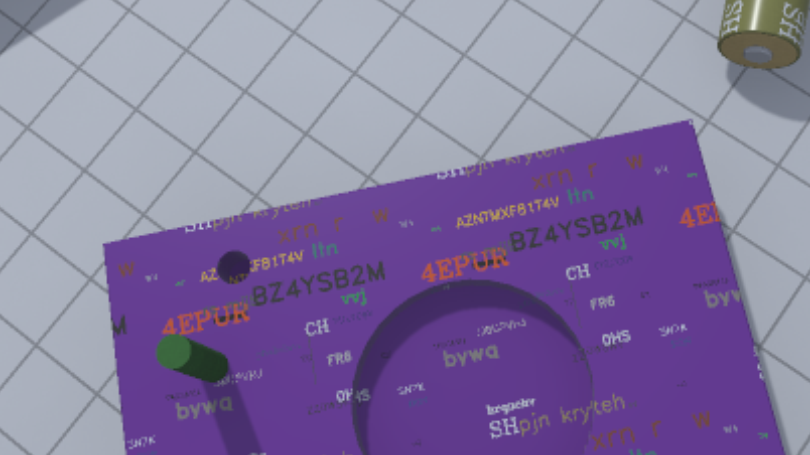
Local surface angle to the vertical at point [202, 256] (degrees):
90
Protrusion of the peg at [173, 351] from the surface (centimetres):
2.3
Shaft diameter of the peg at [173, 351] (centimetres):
0.6
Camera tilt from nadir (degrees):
17
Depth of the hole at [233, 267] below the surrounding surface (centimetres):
0.9
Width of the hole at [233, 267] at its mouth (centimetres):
0.7
